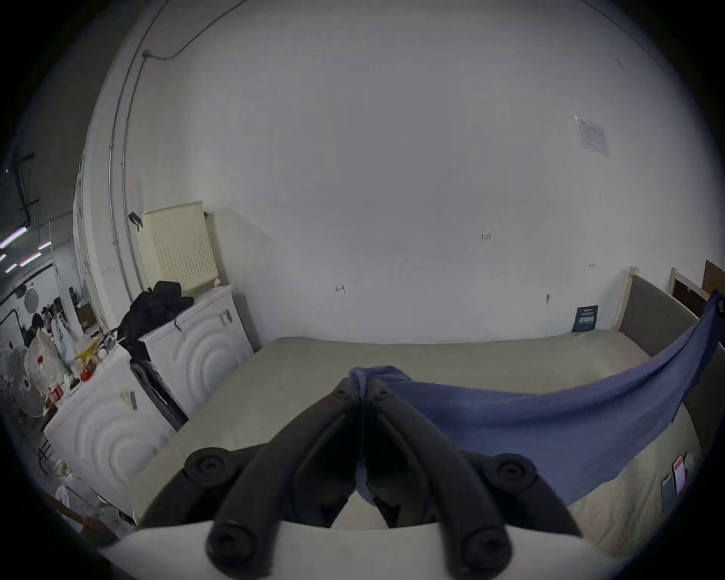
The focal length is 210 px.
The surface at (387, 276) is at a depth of 897 millimetres.
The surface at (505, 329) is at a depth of 842 millimetres.
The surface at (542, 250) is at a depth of 684 millimetres.
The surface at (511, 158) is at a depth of 594 millimetres.
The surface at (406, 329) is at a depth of 965 millimetres.
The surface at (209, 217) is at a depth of 1018 millimetres.
